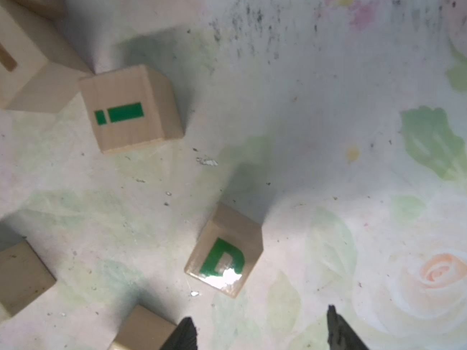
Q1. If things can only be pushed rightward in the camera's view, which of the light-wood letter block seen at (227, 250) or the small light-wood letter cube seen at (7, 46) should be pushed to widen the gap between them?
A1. the light-wood letter block

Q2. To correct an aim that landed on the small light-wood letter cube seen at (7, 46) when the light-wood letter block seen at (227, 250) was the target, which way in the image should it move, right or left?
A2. right

